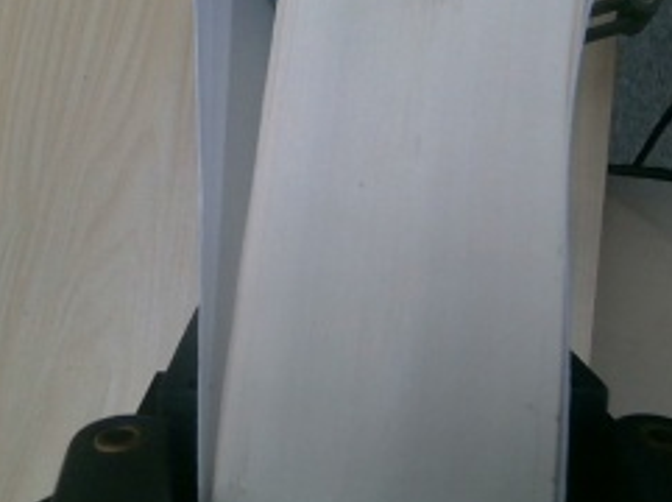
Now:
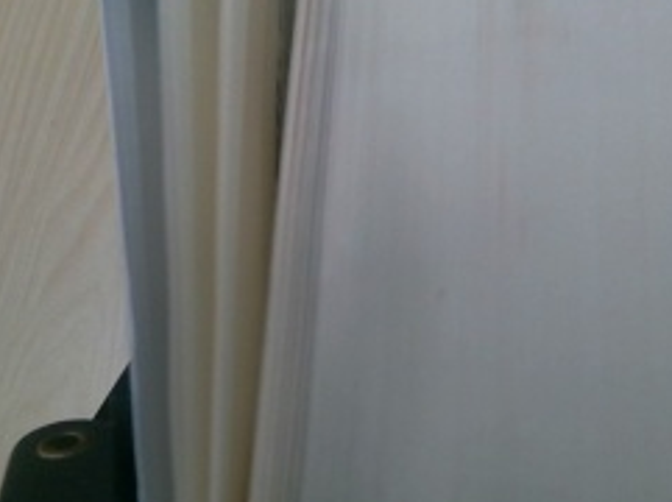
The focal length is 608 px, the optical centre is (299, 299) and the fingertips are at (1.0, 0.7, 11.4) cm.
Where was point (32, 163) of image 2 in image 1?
[67, 116]
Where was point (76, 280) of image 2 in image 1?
[115, 226]
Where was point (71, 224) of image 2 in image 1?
[107, 174]
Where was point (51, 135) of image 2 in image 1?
[84, 88]
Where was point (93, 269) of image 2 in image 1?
[130, 215]
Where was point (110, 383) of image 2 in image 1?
[152, 332]
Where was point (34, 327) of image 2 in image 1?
[79, 272]
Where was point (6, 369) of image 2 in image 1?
[56, 311]
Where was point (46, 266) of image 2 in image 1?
[86, 214]
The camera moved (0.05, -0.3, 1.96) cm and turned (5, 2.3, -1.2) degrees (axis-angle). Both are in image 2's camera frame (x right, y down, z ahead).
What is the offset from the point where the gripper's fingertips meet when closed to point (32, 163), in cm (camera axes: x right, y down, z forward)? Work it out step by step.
Same point in image 1: (67, 116)
Lens distortion: small, but the parallax is too slight for a reliable depth
Estimated depth ≈ 30.7 cm
Right of the camera = (x − centre x) × depth / focal length = (32 − 299) × 30.7 / 608 = -13.5 cm
Down from the camera = (y − centre y) × depth / focal length = (163 − 299) × 30.7 / 608 = -6.9 cm
Offset = (right, down, depth) − fingertips = (-13.5, -6.9, 30.7) − (1.0, 0.7, 11.4) = (-14.5, -7.6, 19.3) cm
Would the fingertips close on that exact spot? no
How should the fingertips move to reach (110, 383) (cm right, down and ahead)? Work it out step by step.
Same point in image 1: (152, 332)
Lens distortion: small, but the parallax is too slight for a reliable depth
Estimated depth ≈ 28.0 cm
Right of the camera = (x − centre x) × depth / focal length = (110 − 299) × 28.0 / 608 = -8.7 cm
Down from the camera = (y − centre y) × depth / focal length = (383 − 299) × 28.0 / 608 = 3.9 cm
Offset = (right, down, depth) − fingertips = (-8.7, 3.9, 28.0) − (1.0, 0.7, 11.4) = (-9.7, 3.2, 16.6) cm
Would the fingertips close on that exact spot? no
